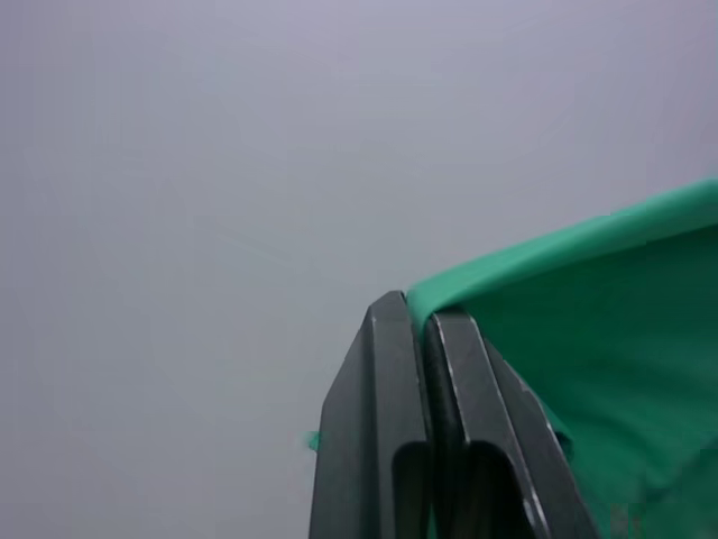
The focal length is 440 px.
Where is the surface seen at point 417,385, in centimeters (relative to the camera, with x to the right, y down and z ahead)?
(0.9, 1.7, 6.6)

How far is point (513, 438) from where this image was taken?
6.1 centimetres

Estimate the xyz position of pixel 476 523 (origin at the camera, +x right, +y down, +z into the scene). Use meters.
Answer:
(0.017, 0.038, 0.064)

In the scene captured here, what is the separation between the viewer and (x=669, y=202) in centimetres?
8.7

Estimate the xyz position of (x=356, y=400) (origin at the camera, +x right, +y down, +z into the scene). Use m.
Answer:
(0.000, 0.020, 0.068)

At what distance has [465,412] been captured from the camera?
62 mm

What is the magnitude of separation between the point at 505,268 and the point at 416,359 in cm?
2.9

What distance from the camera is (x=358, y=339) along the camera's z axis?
79mm

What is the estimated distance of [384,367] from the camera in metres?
0.07

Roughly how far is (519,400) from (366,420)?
0.078 feet

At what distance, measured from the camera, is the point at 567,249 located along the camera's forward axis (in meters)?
0.09

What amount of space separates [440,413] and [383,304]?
0.081ft

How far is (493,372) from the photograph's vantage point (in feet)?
0.23

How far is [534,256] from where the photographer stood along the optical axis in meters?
0.09

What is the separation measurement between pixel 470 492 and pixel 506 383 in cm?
1.7

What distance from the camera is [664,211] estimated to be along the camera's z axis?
0.285 feet
